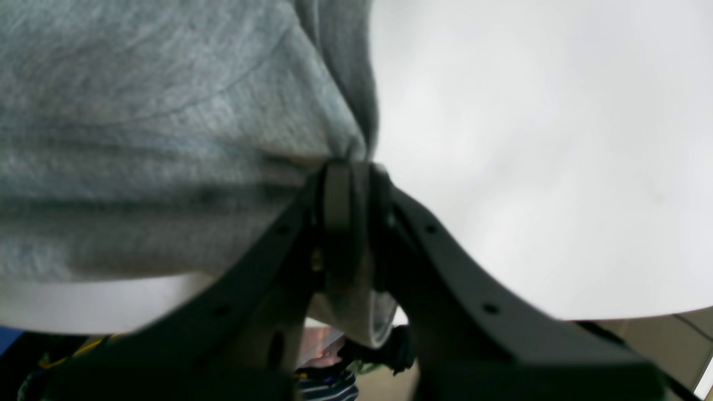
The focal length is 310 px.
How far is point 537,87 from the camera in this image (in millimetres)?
144

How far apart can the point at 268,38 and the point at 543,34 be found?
12.0 cm

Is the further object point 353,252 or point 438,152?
point 438,152

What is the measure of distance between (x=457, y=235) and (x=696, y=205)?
169 mm

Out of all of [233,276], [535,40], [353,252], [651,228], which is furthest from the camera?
[651,228]

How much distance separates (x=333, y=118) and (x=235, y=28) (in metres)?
0.044

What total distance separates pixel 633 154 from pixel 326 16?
0.589ft

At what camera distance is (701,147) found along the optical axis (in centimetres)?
17.8

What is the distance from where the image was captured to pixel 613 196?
174 millimetres

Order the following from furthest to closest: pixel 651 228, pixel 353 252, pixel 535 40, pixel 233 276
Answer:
pixel 651 228 → pixel 535 40 → pixel 353 252 → pixel 233 276

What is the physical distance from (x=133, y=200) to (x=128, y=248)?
18 millimetres

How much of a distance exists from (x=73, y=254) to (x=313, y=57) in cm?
11.3

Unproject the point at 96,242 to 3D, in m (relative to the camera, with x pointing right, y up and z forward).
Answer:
(-0.096, -0.015, 0.112)

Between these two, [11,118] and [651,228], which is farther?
[651,228]

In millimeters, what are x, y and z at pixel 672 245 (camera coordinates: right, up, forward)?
(208, -29, 199)

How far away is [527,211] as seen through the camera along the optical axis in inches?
6.47

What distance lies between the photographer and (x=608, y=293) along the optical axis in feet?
0.654

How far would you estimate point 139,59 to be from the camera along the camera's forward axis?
0.100 metres

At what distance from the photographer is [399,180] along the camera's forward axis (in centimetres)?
14.3

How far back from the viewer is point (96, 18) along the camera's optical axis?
0.318ft

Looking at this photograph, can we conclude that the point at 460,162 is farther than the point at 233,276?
Yes

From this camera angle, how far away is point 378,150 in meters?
0.137

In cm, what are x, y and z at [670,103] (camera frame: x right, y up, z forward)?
(17.0, 5.3, 16.3)
